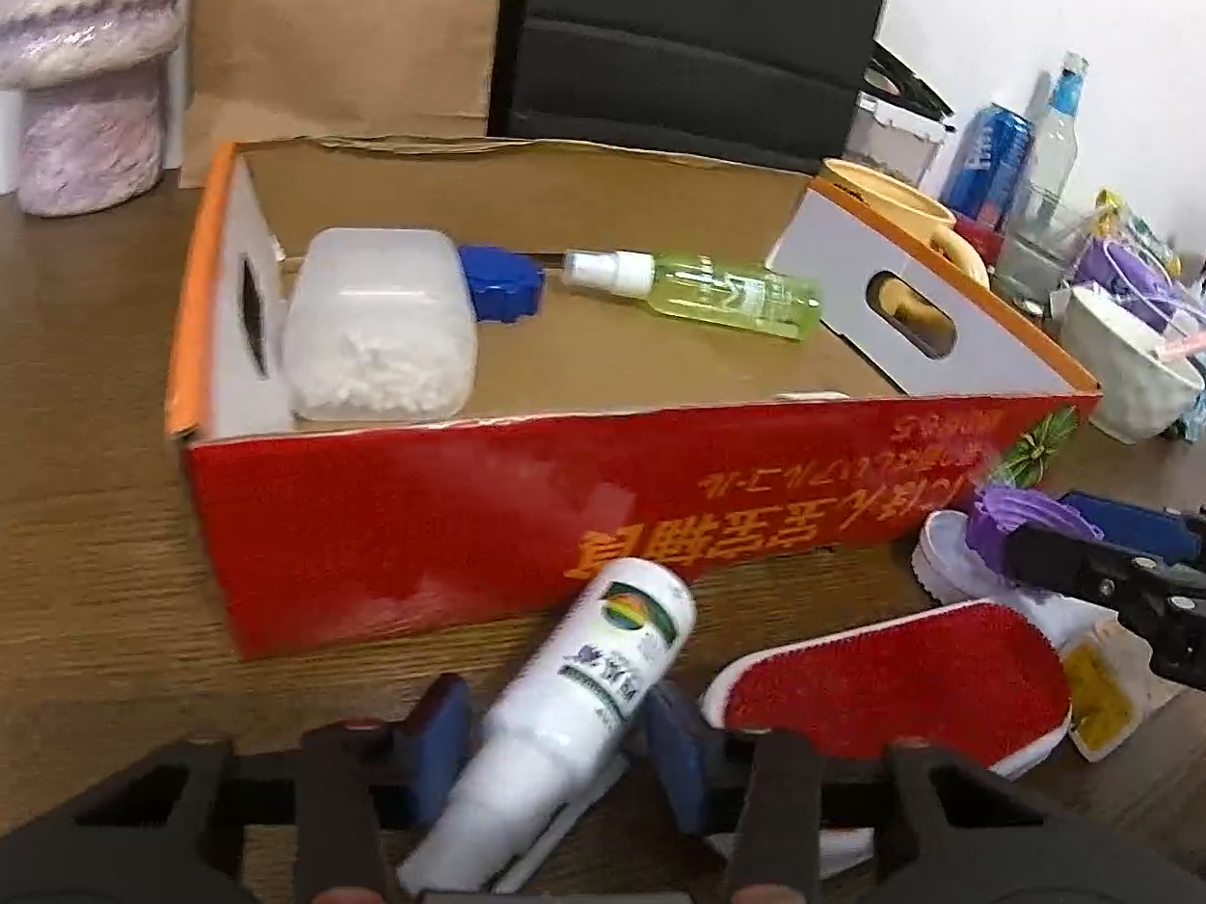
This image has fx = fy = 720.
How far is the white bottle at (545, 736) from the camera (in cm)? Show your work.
Physical span ≈ 2.6 cm
Opposite edges: (497, 698), (596, 777)
Span in pixels = sqrt((596 - 497)^2 + (777 - 698)^2) = 127 px
Depth = focal length * physical span / span in pixels = 720 * 2.6 / 127 = 14.7 cm
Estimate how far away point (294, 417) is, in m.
0.233
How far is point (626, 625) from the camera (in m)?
0.163
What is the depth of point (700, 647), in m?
0.198
